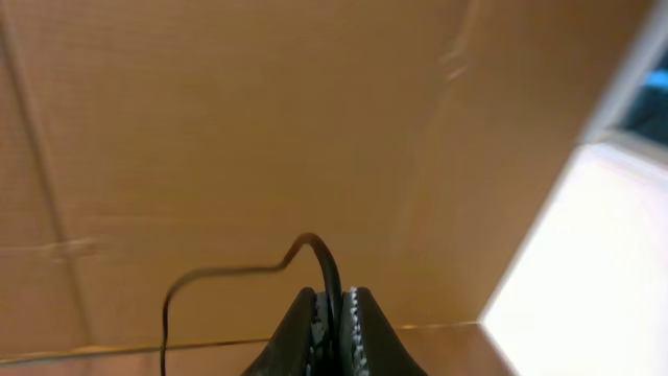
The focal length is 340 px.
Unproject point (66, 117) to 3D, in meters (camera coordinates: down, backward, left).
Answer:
(-0.061, -0.291, 0.235)

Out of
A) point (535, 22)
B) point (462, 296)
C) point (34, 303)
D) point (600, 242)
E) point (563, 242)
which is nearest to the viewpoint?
point (535, 22)

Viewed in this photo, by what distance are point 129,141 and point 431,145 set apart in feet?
1.041

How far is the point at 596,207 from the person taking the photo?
0.455 meters

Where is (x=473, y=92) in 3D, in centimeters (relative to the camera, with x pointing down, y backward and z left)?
(-10.7, -37.9, -15.3)

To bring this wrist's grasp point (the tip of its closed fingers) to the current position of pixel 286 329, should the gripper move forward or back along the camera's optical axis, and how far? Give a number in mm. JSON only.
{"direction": "back", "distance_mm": 25}

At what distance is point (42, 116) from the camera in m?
0.286

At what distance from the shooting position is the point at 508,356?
1.831 ft

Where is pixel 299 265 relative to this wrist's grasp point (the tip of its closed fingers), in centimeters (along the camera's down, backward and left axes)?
(6.8, -35.0, 4.9)

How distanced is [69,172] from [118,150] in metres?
0.051

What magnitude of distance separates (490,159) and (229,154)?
318mm

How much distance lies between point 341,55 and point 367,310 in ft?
0.946

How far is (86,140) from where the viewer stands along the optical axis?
0.305 m

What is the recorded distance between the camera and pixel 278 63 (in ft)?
1.019

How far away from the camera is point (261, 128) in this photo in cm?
33.8

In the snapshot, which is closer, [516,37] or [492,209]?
[516,37]

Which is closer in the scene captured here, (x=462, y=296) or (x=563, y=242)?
(x=563, y=242)

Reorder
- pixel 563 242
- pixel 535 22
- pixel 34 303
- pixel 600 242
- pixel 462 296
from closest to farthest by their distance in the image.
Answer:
pixel 535 22, pixel 34 303, pixel 600 242, pixel 563 242, pixel 462 296

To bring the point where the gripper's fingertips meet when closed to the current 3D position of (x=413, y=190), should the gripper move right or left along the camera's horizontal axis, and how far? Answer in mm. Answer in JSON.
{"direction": "right", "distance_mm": 98}

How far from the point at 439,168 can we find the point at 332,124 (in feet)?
0.504

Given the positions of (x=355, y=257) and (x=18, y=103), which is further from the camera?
(x=355, y=257)

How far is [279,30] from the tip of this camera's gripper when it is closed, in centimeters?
27.0

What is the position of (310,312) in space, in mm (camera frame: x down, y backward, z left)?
(29, -79, 6)

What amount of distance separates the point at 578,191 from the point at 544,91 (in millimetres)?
175

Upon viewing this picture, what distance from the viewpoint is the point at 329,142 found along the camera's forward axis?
14.37 inches

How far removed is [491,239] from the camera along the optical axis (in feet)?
1.675

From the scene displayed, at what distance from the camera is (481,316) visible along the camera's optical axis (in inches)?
23.83
